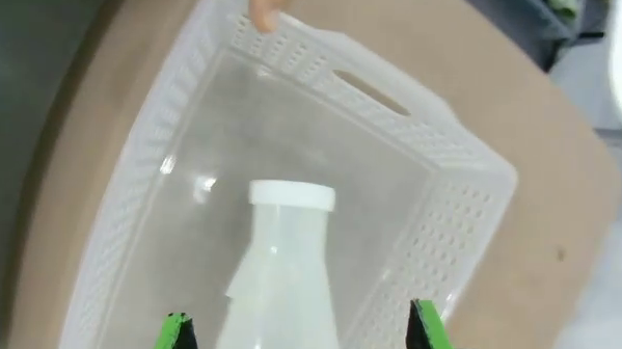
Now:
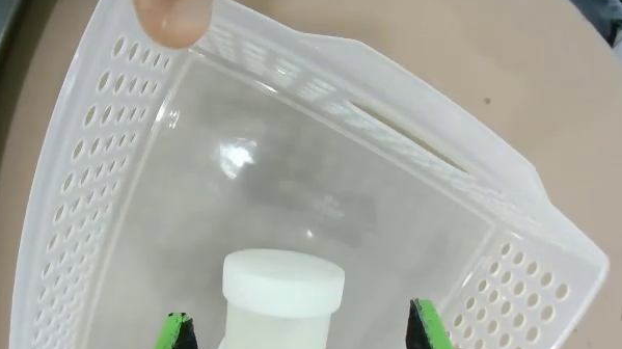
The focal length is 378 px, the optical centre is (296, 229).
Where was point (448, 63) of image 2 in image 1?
[394, 60]
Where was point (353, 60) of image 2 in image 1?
[341, 44]
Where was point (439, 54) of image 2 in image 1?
[389, 54]
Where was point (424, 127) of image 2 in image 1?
[380, 81]
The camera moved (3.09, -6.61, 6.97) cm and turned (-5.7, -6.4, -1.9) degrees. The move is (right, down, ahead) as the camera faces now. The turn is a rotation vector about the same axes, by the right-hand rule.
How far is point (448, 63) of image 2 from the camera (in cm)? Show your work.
In image 1: (394, 60)
Lens distortion: too large to triangulate
Depth ≈ 16.3 cm
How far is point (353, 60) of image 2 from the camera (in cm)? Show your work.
In image 1: (341, 44)
Lens distortion: too large to triangulate
Depth ≈ 9.6 cm
